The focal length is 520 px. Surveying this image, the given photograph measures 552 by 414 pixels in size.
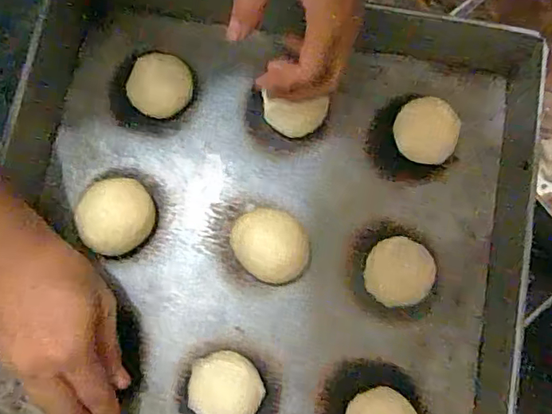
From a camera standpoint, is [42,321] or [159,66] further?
[159,66]

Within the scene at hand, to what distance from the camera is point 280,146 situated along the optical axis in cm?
47.1

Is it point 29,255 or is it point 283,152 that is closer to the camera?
point 29,255

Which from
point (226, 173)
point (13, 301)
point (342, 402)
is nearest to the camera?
point (13, 301)

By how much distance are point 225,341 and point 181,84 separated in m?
0.227

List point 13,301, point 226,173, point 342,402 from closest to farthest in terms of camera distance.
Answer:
point 13,301 < point 342,402 < point 226,173

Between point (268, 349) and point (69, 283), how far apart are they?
0.172m

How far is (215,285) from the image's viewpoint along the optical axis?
0.448m

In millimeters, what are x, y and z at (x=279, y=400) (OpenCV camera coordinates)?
(3, 158, 427)

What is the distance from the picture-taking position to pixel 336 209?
1.510 ft

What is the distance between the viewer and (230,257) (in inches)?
17.86

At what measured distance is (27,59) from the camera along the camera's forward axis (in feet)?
1.362

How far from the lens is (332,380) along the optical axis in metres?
0.431

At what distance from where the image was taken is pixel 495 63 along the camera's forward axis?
469 mm

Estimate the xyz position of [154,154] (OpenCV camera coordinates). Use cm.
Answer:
(-10.8, -4.7, 46.4)

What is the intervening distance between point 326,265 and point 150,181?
171 mm

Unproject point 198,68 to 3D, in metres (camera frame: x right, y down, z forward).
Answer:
(-0.069, -0.125, 0.469)

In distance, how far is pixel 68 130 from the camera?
0.463 m

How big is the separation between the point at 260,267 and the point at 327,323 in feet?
0.253

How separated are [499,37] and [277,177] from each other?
0.235m

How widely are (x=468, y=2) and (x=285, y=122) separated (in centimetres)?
25.3

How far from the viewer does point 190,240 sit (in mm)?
453

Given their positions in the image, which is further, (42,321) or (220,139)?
(220,139)
